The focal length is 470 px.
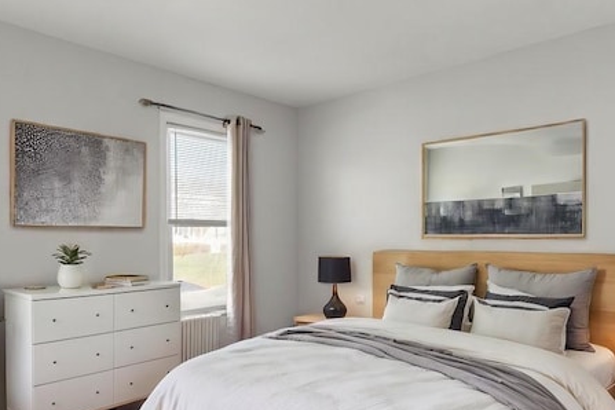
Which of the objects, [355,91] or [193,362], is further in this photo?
[355,91]

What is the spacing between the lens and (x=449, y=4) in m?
2.89

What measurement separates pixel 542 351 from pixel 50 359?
9.16 feet

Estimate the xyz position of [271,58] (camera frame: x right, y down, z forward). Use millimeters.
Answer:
(-283, -1143, 3726)

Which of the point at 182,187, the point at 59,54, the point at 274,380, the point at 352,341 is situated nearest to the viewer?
the point at 274,380

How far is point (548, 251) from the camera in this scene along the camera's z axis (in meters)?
3.40

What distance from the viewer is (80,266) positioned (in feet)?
10.1

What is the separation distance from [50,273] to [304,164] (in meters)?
2.69

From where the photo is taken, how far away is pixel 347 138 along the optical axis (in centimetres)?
468

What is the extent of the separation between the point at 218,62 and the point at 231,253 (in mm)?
1669

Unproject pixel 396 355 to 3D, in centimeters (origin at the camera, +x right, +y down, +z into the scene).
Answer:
(46, 78, 241)

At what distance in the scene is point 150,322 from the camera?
3.28 metres

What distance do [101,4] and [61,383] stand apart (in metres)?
2.31

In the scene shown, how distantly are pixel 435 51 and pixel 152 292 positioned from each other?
9.03 feet

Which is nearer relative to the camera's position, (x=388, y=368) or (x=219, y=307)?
(x=388, y=368)

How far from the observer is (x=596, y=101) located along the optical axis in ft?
10.7

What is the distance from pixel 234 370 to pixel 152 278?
6.07 feet

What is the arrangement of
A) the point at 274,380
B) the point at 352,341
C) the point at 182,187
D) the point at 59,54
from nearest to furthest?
the point at 274,380, the point at 352,341, the point at 59,54, the point at 182,187

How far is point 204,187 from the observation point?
427 cm

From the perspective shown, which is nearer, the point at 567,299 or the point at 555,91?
the point at 567,299

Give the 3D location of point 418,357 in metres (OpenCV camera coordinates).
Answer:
(0.57, 0.78, 2.37)

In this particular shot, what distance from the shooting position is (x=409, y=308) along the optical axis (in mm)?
3281

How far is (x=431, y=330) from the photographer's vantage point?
2.87 meters
